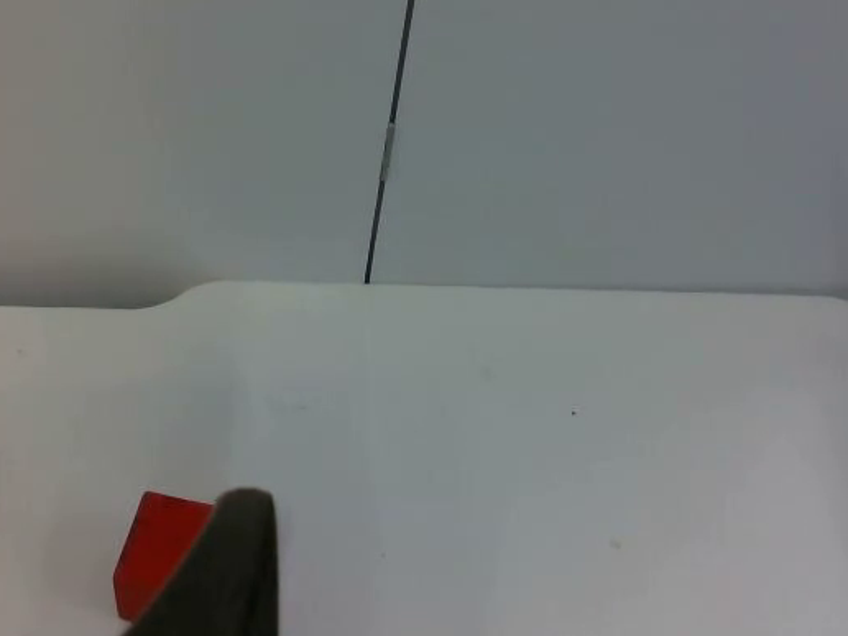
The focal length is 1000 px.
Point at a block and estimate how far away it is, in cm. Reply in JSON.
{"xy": [161, 548], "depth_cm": 51.1}
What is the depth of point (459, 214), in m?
0.69
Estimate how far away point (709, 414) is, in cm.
66.9
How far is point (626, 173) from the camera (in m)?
0.67
